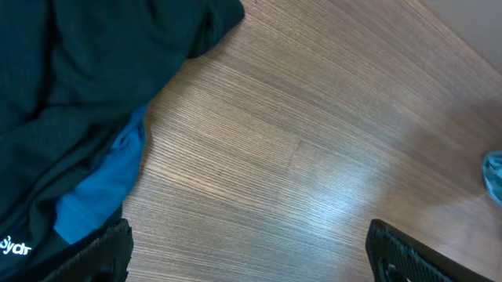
Q: Assuming grippers parked at each side edge of the image and the closer one picks things up, will the right gripper pick up the black garment located at (95, 52)?
(A) yes (B) no
A: (B) no
Q: Should the camera pan right to bring the black garment located at (95, 52) to the centre of the shot?
(A) no (B) yes
A: (A) no
